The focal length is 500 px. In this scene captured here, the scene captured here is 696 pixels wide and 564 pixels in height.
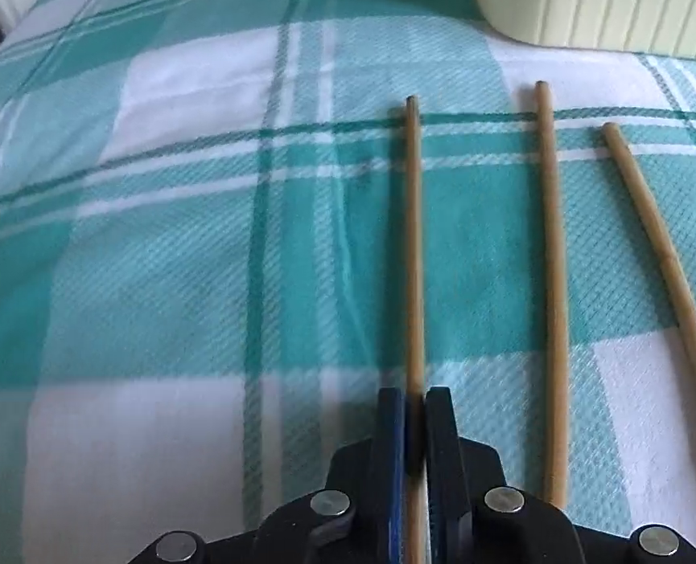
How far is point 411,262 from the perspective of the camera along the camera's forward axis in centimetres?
14.7

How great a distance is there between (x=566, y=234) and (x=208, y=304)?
0.12 meters

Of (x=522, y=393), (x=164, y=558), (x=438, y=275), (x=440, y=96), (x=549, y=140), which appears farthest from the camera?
(x=440, y=96)

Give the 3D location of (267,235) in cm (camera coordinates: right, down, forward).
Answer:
(-2.6, -1.5, 16.0)

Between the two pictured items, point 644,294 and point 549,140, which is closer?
point 644,294

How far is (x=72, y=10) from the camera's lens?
30.2cm

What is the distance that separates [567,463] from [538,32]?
7.25 inches

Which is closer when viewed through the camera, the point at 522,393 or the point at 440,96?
the point at 522,393

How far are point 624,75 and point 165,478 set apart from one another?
238 mm

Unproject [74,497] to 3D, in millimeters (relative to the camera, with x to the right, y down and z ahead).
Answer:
(-83, 63, 122)

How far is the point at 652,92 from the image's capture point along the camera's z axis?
18.0 centimetres

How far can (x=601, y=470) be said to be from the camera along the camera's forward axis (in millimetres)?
109

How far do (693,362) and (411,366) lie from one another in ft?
0.27

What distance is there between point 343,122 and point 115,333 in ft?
0.37

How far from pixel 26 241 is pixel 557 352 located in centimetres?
20.1

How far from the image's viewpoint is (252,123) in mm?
190

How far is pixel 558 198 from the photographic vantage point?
152 millimetres

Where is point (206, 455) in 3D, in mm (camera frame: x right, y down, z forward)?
(-39, 46, 125)

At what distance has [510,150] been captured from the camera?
0.17 metres

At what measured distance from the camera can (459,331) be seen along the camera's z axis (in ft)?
0.44

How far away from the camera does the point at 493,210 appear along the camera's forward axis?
0.15 metres

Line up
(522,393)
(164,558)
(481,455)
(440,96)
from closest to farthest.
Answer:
(164,558)
(481,455)
(522,393)
(440,96)
